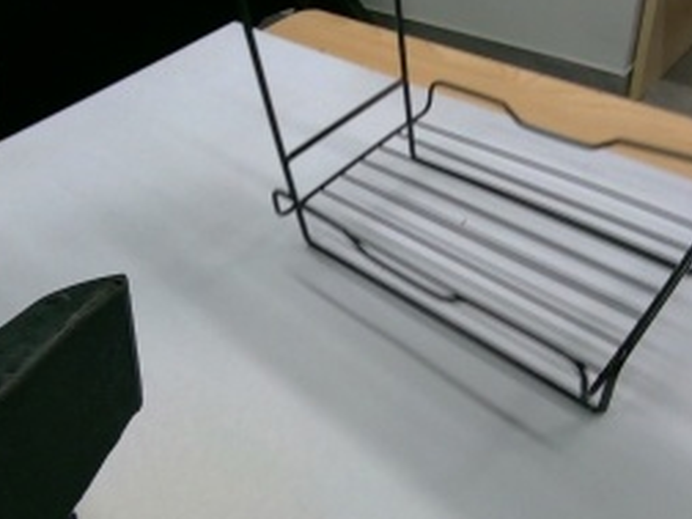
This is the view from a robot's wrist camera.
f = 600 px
In this image, the depth of the spot at <487, 28> is roughly 1601 millimetres.
The distance between the lens and the spot at <553, 402> is 276 millimetres.
The Euclidean distance from the spot at <621, 193> to the spot at <643, 405> measures 152 millimetres.
Of the spot at <558, 1> and the spot at <350, 284>, the lower depth value goes to the spot at <350, 284>.
The spot at <363, 424> lies at roughly 285 millimetres from the camera.
From the camera's viewpoint, the closer of the spot at <643, 405> and the spot at <621, 193> is the spot at <643, 405>.
The spot at <558, 1> and the spot at <553, 402> are 1403 millimetres apart.
